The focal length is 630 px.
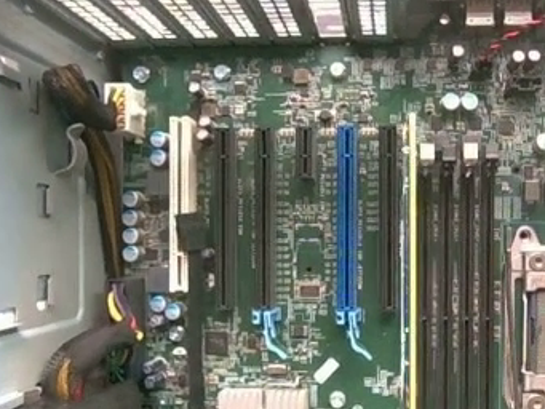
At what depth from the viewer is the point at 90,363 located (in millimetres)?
267

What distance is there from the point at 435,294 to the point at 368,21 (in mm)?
133

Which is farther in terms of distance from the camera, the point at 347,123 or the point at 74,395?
the point at 347,123

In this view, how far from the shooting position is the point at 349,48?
32.1cm

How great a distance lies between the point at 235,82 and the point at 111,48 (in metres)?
0.07

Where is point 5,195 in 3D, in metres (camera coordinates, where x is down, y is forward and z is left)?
(-0.003, 0.256, 0.101)

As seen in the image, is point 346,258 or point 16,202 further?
point 346,258

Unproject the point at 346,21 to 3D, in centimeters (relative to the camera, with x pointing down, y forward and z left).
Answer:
(-8.3, 29.0, -3.4)

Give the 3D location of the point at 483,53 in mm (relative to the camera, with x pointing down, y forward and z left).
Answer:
(-70, 287, -98)

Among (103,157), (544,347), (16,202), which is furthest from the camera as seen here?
(103,157)

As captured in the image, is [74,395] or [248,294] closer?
[74,395]

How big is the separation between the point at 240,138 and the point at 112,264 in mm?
91

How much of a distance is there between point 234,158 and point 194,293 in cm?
6.9

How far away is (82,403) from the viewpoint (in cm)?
25.9

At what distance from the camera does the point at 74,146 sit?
0.29m

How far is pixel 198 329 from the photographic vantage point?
1.051ft

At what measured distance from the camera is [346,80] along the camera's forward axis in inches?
12.61

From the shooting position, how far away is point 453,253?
11.92 inches

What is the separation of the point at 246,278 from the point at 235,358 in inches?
1.63

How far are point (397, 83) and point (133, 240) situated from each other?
0.505ft

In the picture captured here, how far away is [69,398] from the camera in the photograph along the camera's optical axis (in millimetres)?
264

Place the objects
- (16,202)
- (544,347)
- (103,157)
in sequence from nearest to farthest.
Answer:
(16,202) → (544,347) → (103,157)

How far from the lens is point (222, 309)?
0.32 m
